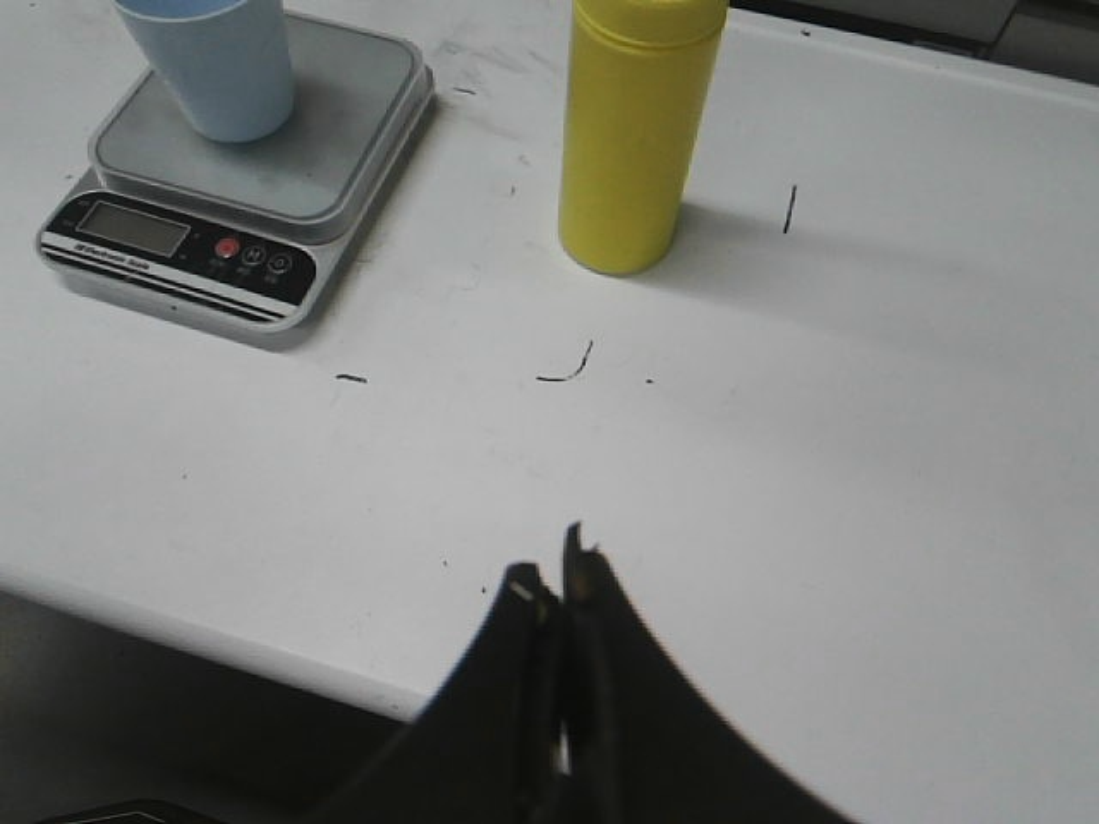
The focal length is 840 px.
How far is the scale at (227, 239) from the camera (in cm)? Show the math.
Physical size ≈ 14.8 cm
Edges: (121, 101), (361, 231)
Size in pixels = sqrt((361 - 121)^2 + (231 - 101)^2) = 273 px
Distance = focal length * physical size / size in pixels = 840 * 14.8 / 273 = 45.5 cm
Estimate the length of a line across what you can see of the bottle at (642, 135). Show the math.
Physical size ≈ 5.9 cm
Edges: (566, 129), (694, 139)
Size in pixels = sqrt((694 - 566)^2 + (139 - 129)^2) = 128 px
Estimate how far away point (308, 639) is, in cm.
35.4
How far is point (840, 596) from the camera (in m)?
0.372
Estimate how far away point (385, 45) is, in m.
0.484
